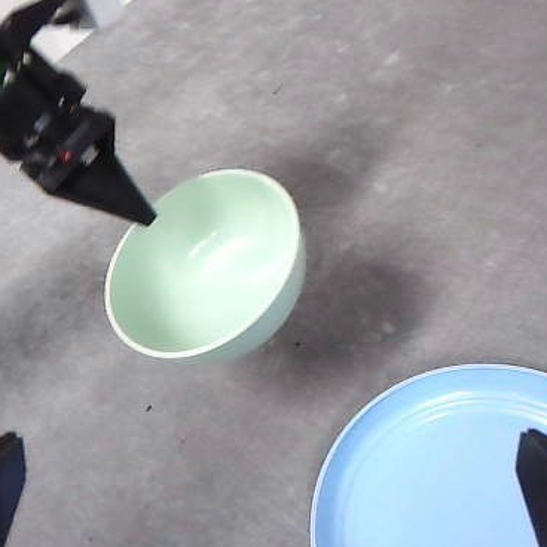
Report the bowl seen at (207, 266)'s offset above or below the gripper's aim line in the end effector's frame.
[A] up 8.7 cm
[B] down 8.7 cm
B

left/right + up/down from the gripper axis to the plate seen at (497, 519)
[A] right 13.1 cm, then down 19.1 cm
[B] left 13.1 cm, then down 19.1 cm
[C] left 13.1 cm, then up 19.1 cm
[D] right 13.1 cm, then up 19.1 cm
A

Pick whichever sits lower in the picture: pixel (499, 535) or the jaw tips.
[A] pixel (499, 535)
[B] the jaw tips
A

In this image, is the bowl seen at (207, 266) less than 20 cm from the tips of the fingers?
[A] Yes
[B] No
B

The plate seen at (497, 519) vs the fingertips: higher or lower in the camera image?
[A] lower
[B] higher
A

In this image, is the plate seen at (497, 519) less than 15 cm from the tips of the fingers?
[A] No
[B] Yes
A

